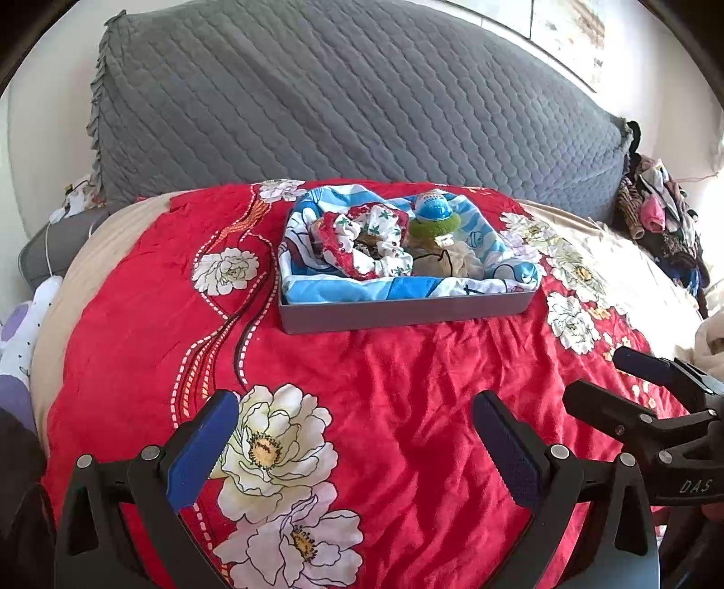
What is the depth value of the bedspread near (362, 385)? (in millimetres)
241

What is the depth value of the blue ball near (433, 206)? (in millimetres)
321

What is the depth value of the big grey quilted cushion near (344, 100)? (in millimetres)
528

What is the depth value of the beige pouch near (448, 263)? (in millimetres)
310

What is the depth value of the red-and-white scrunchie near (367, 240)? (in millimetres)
312

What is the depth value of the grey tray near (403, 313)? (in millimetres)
283

